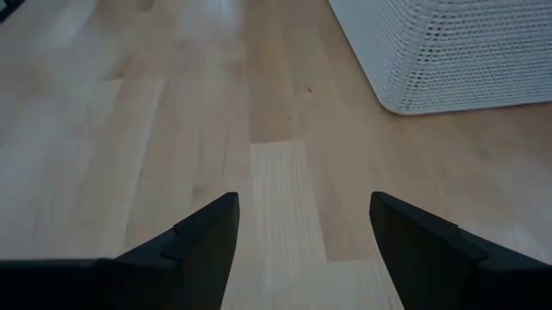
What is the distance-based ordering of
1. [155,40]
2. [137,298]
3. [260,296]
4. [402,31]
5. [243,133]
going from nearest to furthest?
[137,298], [260,296], [402,31], [243,133], [155,40]

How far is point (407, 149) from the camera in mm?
225

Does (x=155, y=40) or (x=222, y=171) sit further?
(x=155, y=40)

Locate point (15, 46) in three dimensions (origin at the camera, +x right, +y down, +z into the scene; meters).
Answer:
(-0.323, -0.136, 0.341)

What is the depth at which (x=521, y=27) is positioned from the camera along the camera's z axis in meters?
0.184

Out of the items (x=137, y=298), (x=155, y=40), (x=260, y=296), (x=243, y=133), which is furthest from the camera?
(x=155, y=40)

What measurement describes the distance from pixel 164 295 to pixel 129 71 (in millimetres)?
308

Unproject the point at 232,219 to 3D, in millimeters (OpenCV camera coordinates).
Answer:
(-15, 21, 93)

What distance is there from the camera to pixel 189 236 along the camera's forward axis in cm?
6.9

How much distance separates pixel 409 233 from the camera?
7.9 centimetres

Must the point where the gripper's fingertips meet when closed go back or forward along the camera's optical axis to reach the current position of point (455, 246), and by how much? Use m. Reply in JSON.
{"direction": "back", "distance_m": 0.045}

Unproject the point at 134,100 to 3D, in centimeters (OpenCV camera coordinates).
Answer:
(-14.1, -5.5, 27.2)

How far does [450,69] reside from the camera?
20.6 cm

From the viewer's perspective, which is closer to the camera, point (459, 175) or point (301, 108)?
point (459, 175)

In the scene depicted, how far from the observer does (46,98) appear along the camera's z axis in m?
0.279

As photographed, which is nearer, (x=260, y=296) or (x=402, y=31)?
(x=260, y=296)

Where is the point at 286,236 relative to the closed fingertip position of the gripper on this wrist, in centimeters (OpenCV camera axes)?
(-0.4, 3.5, 7.6)

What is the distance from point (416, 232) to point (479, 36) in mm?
178

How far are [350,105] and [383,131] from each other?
4.0 centimetres

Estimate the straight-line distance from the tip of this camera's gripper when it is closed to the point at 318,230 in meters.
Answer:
0.085

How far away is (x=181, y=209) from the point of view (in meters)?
0.199

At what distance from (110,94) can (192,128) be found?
0.349 feet

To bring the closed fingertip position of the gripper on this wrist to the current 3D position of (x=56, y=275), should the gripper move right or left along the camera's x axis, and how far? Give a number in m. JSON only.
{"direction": "left", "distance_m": 0.039}

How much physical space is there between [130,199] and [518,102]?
339mm

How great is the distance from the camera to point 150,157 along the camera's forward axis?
229mm

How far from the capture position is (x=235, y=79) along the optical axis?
287mm

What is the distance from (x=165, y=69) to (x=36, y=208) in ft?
0.574
